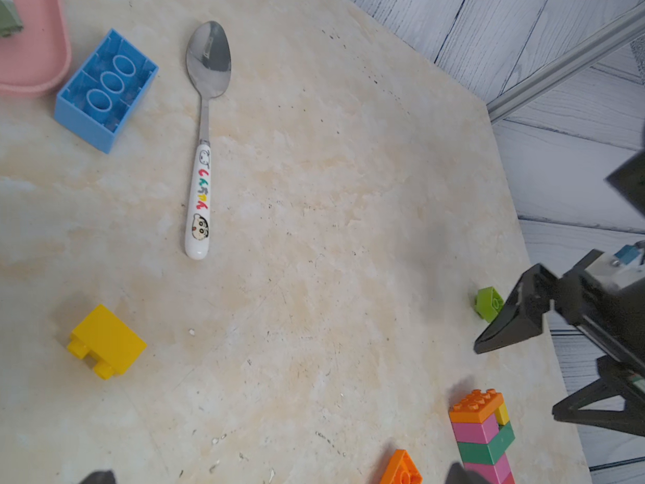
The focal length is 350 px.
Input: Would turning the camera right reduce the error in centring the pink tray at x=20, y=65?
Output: No.
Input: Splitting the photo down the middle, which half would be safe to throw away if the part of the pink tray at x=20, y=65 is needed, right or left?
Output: Right.
